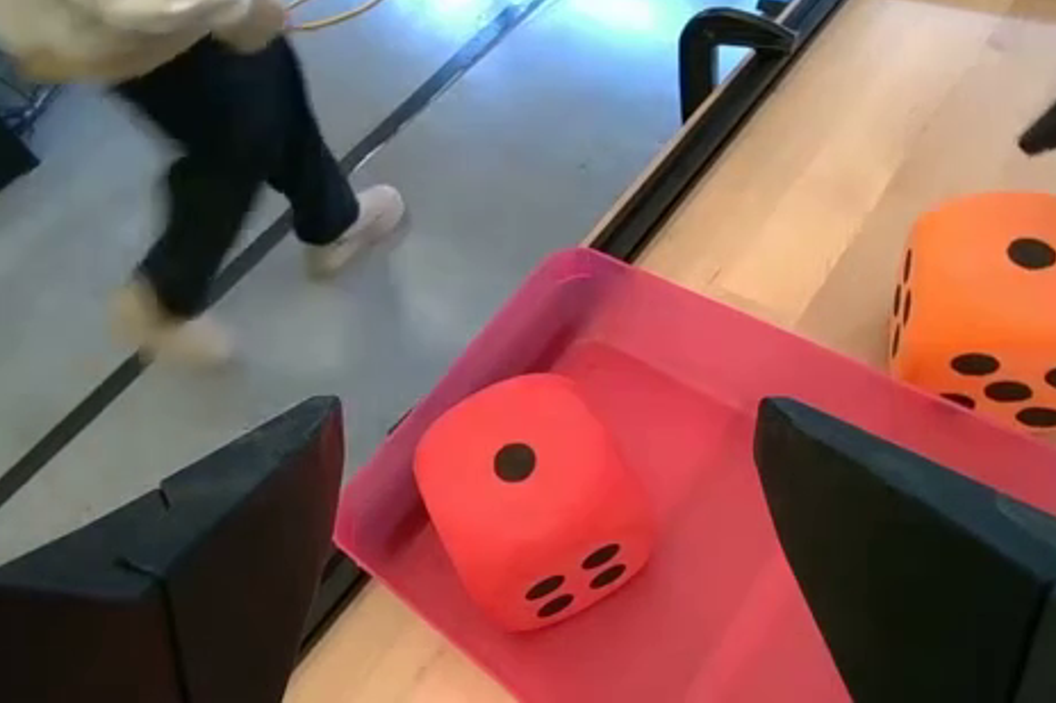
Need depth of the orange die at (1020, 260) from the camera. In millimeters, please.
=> 321 millimeters.
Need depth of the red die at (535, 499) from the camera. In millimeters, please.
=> 281 millimeters.
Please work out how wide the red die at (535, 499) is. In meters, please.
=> 0.078 meters.
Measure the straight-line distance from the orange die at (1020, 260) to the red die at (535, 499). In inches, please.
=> 9.4 inches.
